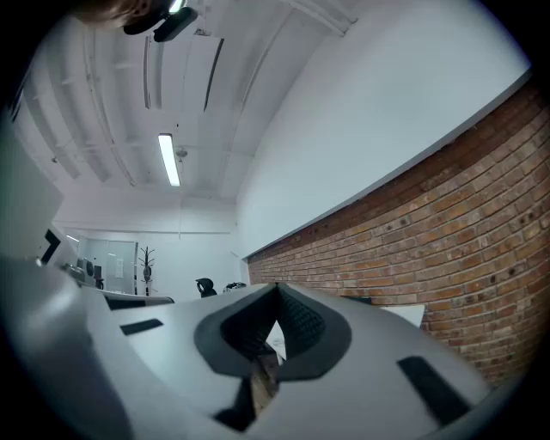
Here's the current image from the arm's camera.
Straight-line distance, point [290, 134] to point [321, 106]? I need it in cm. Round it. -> It's about 49 centimetres.
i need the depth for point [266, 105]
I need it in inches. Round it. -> The depth is 60 inches.
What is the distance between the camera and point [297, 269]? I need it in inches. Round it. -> Its depth is about 53 inches.
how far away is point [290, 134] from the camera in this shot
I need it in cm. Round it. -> About 130 centimetres.
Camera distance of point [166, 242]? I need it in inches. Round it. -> Close to 101 inches.
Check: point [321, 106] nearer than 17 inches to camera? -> nope
